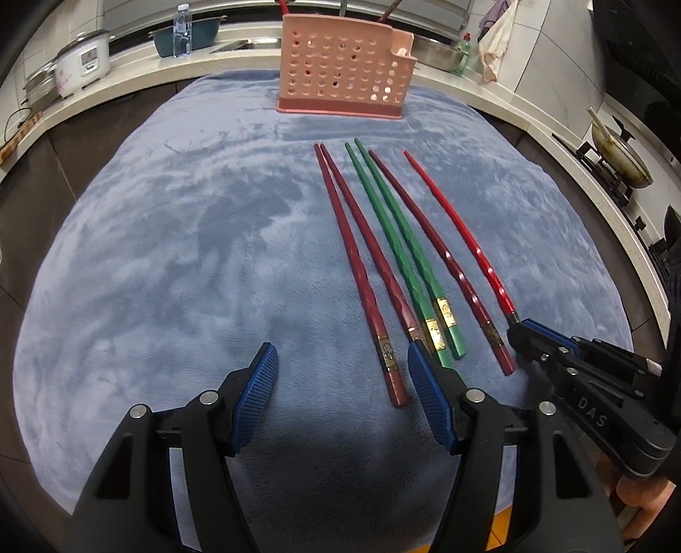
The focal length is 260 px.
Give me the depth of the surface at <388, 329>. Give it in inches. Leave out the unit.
5.7

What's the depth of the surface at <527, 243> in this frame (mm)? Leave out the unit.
216

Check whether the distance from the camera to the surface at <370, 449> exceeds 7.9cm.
Yes.

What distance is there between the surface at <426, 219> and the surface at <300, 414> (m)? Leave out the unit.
0.168

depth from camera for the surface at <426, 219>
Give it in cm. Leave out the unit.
20.0

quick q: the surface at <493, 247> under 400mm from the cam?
Yes.

